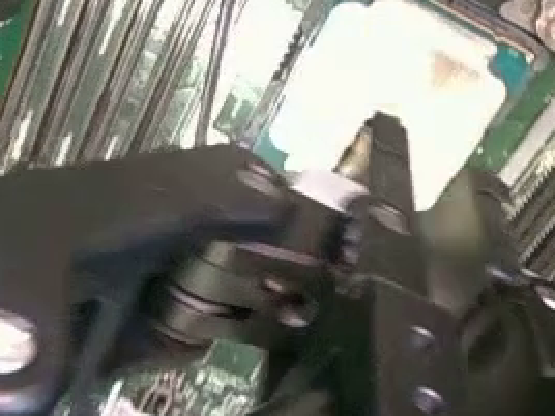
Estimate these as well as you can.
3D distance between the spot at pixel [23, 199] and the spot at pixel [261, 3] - 104 millimeters.
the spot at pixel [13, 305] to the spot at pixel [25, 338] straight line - 4 millimeters.
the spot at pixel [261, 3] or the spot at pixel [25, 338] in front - The spot at pixel [25, 338].
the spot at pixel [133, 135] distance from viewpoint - 199 millimeters.
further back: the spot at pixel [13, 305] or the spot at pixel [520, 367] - The spot at pixel [520, 367].
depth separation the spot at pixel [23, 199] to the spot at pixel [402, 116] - 96 millimeters.
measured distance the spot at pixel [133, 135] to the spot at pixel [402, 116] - 64 millimeters.
